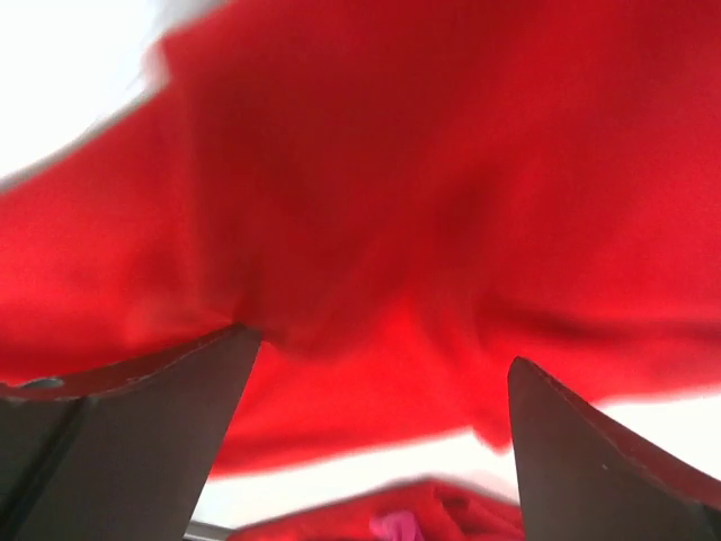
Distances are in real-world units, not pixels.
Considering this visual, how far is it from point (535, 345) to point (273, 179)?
115 millimetres

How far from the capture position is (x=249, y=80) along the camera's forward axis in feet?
0.351

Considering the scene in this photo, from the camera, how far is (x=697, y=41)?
10.5cm

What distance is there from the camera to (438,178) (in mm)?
127

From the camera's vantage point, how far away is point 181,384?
102mm

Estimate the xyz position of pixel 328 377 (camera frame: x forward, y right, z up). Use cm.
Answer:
(17.2, -1.3, -3.9)

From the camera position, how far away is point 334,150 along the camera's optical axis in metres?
0.120

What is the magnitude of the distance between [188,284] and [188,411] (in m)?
0.046

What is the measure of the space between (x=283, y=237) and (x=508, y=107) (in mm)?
72

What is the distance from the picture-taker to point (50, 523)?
0.066m

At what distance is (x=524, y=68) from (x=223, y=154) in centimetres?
8.0

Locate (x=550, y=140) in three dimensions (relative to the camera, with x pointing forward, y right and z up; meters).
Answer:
(0.121, 0.052, 0.038)

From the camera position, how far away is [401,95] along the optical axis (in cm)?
11.1

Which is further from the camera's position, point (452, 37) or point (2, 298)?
point (2, 298)

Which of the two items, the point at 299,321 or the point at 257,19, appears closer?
the point at 257,19

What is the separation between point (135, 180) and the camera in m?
0.119

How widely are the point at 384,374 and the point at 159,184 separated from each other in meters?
0.106

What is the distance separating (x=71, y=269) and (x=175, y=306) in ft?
0.104

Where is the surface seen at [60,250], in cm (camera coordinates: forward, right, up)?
(12.9, -8.9, 0.8)

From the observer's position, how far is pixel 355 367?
0.557ft

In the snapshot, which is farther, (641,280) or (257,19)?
(641,280)
